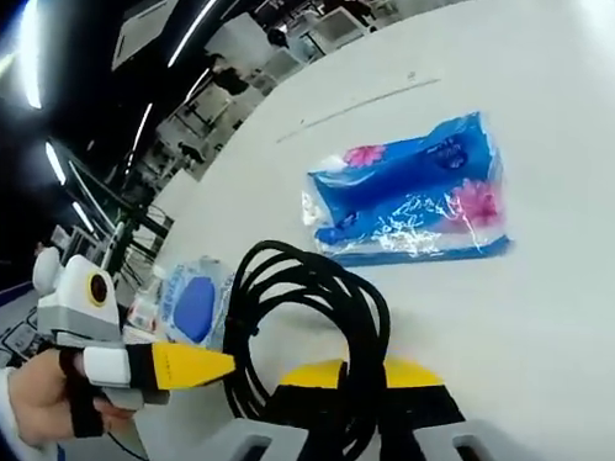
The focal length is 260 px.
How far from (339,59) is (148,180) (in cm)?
527.9

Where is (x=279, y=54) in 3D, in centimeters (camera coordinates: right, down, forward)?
(-40.1, -193.0, 240.3)

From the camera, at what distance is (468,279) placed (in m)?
0.109

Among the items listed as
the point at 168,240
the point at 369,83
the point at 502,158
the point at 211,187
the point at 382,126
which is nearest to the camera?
the point at 502,158

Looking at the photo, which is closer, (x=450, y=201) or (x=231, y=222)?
(x=450, y=201)

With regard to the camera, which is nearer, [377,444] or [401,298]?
[377,444]

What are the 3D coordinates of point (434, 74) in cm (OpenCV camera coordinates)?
(14.3, -19.4, 24.7)

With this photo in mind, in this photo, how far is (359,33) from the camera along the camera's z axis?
6.314 feet

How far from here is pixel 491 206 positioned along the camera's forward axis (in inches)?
4.40

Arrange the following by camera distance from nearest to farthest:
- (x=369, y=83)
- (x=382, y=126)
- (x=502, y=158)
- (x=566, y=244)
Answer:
1. (x=566, y=244)
2. (x=502, y=158)
3. (x=382, y=126)
4. (x=369, y=83)

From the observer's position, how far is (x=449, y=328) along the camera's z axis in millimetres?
103

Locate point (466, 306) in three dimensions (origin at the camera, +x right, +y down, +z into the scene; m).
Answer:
(0.074, 0.036, 0.103)

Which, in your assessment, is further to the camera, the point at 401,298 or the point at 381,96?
the point at 381,96

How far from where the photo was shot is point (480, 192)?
11.9cm

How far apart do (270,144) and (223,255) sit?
0.238 m

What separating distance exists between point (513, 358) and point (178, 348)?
165 millimetres

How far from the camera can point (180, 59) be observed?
13.358 feet

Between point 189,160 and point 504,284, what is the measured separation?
541.7cm

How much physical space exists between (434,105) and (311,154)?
157 millimetres

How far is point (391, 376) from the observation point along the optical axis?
83 mm

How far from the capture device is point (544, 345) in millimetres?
66

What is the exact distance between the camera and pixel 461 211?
124mm

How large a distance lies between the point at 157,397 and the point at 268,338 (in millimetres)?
97
